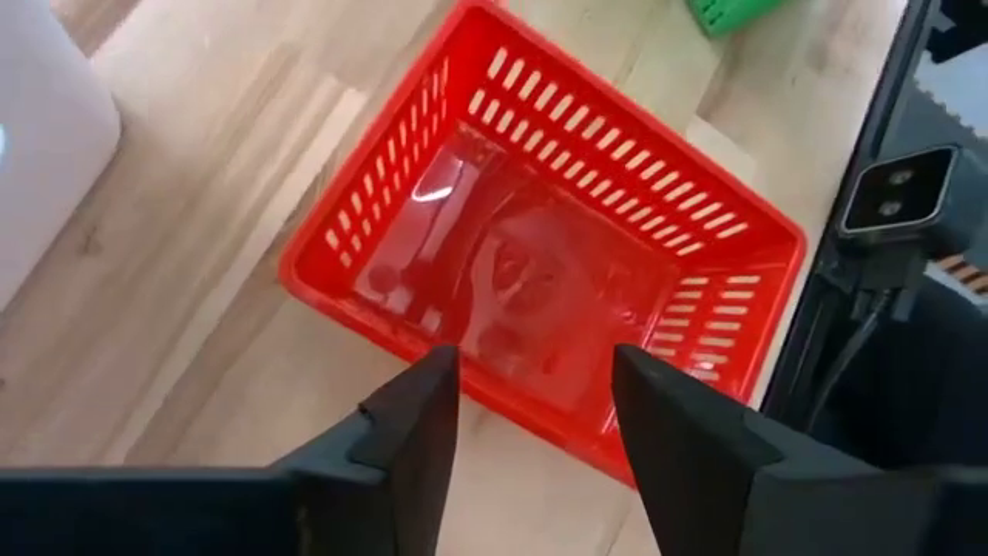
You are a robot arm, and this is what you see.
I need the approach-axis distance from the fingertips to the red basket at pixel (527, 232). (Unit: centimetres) The red basket at pixel (527, 232) is 12 centimetres ahead.
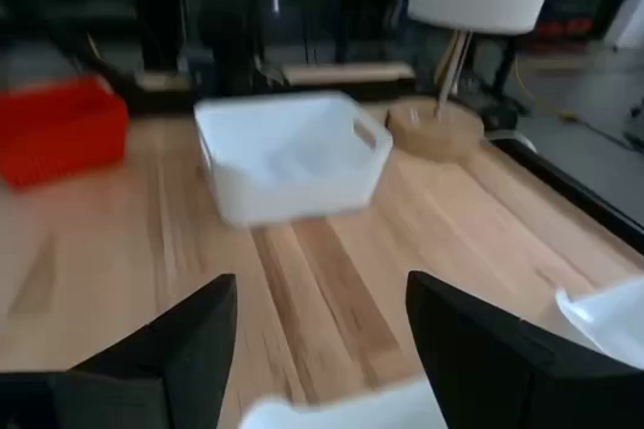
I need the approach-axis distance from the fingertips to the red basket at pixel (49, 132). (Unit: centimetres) The red basket at pixel (49, 132) is 33 centimetres ahead.
